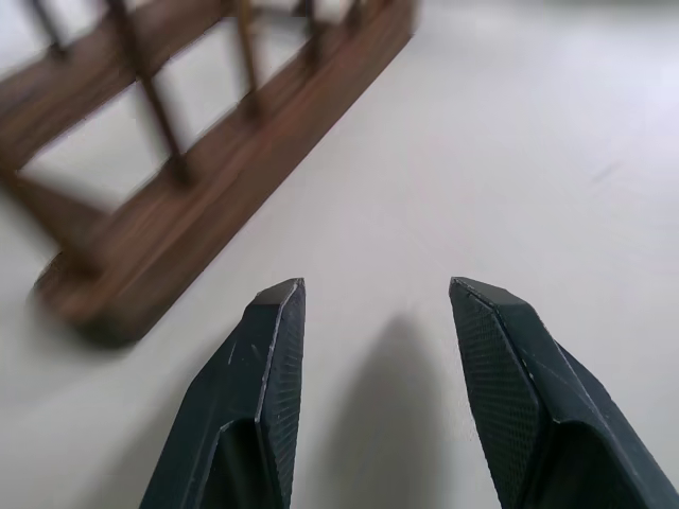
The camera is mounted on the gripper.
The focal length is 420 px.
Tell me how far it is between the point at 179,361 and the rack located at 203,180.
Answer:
They're about 56 millimetres apart.
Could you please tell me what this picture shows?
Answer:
The two dark jaws of a gripper are open above a pale, smooth surface, with a brown rack-like object with upright rods at the upper left.
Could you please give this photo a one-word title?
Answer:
Gripper
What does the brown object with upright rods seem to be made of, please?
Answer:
It looks like wood.
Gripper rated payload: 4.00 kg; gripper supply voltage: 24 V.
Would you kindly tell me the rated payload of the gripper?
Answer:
4.00 kg
